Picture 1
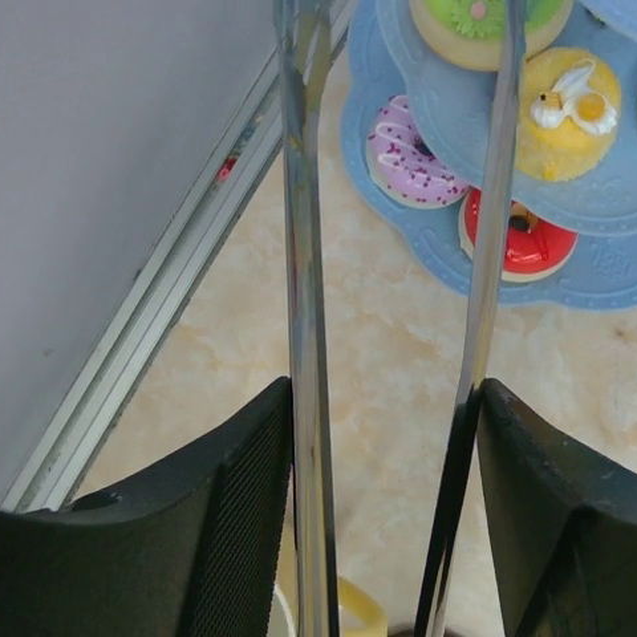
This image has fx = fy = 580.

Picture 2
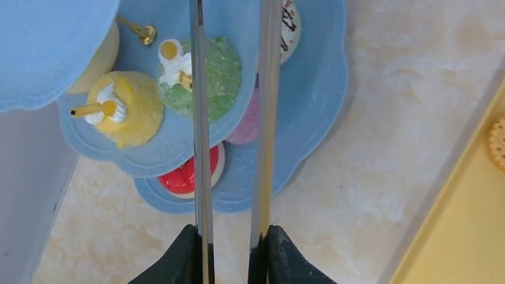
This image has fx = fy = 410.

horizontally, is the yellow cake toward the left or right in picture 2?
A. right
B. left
B

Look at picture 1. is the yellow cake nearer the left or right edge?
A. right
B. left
A

